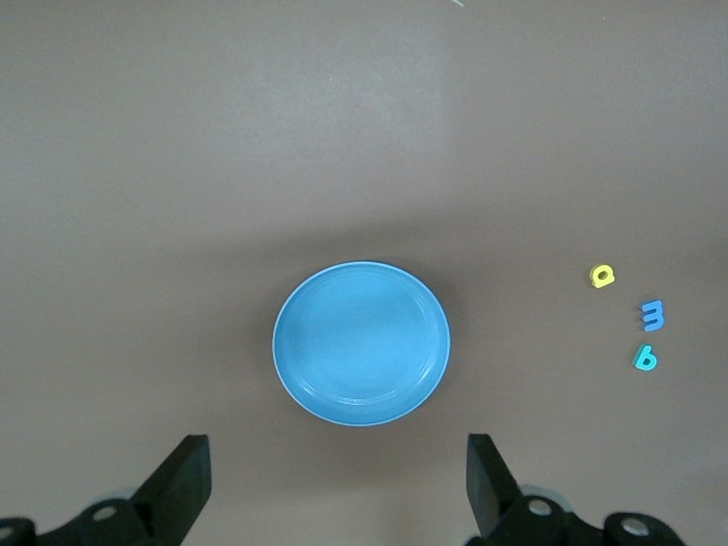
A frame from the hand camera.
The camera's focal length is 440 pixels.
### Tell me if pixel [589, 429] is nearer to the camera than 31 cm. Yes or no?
no

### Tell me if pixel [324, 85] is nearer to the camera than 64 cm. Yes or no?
yes

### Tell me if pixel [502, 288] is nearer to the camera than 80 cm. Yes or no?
yes

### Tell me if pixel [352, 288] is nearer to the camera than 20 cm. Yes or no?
no

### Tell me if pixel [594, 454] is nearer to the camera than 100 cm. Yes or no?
yes

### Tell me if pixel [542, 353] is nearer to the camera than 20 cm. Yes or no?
no

